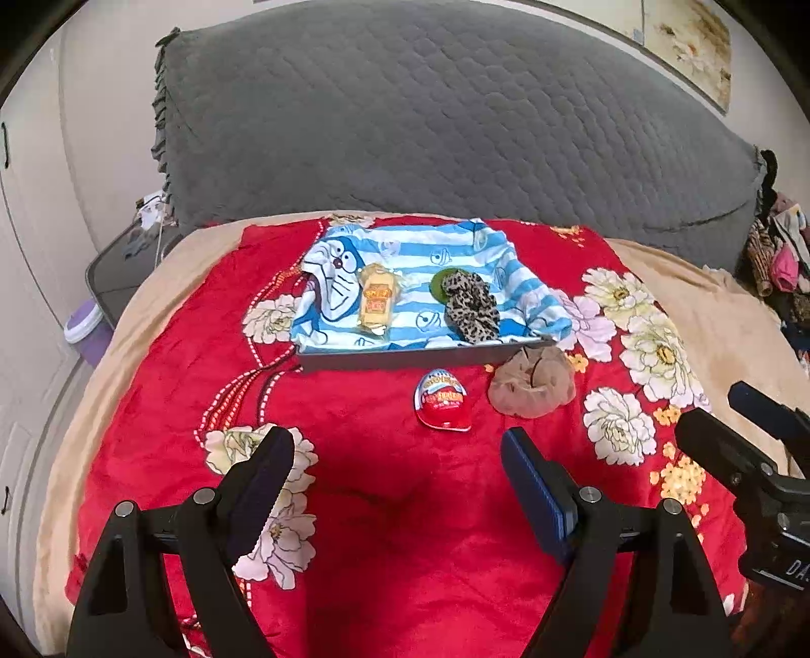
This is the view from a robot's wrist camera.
Reading across the image the way English is read, which one comes earlier, the yellow snack or the beige scrunchie seen at <532, 382>?
Answer: the yellow snack
Starting at the beige scrunchie seen at <532, 382> in the picture, which direction, right or left, leads horizontally to the yellow snack?
Answer: left
